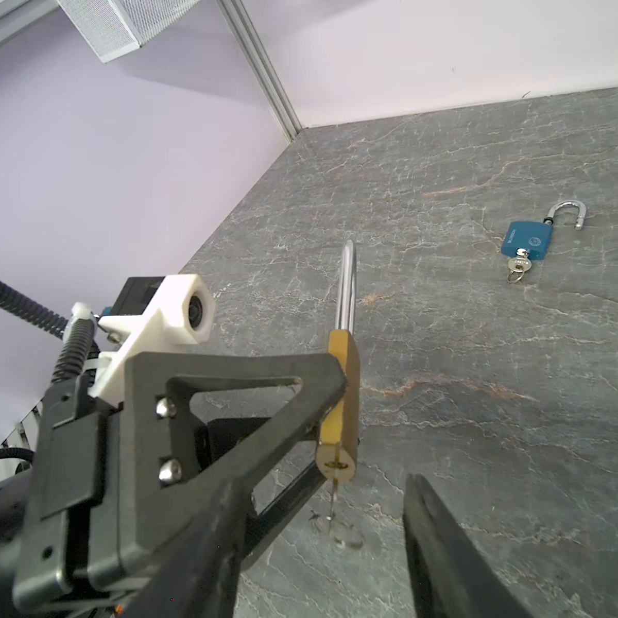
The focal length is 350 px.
| lateral correction for the small silver key | 19 centimeters to the right |
| axial distance tip to the small silver key | 25 centimeters |
